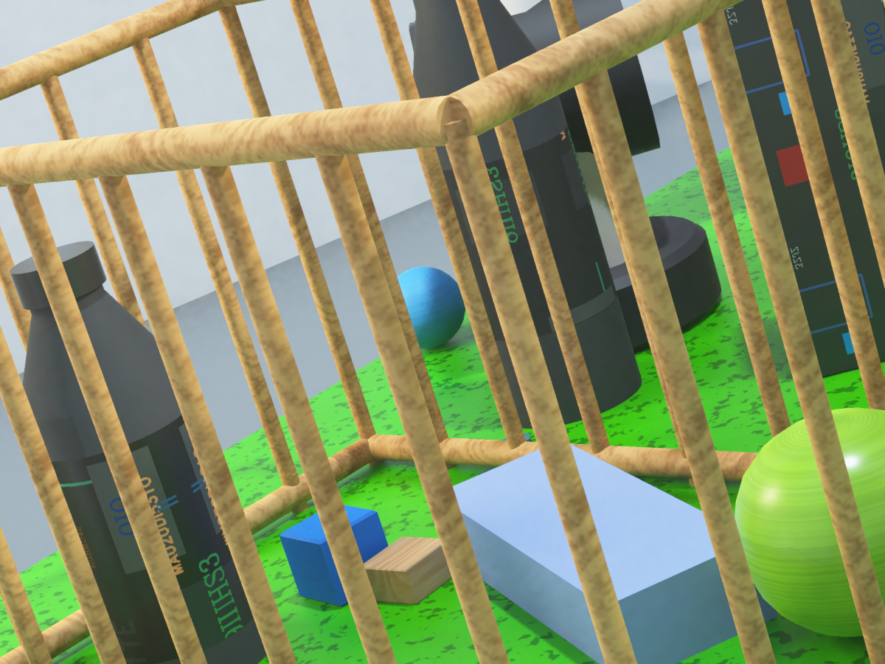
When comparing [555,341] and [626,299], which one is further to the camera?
[626,299]

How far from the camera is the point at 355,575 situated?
23.07 inches

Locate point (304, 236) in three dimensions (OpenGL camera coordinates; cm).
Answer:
(-5.7, 3.9, -92.3)

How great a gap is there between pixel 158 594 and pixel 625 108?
1.291 ft

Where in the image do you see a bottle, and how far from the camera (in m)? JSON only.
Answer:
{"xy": [154, 462], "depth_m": 0.754}

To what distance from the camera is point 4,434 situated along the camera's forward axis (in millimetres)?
3591

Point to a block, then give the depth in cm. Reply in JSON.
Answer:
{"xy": [636, 550], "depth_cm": 70.8}

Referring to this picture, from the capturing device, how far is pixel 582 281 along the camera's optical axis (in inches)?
36.01

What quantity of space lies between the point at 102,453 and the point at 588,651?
0.577 feet

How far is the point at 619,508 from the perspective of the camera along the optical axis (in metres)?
0.74

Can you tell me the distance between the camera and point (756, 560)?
651 mm

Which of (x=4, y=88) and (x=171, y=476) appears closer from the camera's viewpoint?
(x=171, y=476)

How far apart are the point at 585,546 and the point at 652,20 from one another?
0.12 m

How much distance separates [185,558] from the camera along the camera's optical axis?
0.76 m

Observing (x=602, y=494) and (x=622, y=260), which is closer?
(x=602, y=494)

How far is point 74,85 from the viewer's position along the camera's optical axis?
12.928 ft

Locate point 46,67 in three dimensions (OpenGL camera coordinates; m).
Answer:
(-0.148, 0.099, -0.836)

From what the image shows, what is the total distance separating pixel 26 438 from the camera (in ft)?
2.22

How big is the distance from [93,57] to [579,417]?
24.6 cm
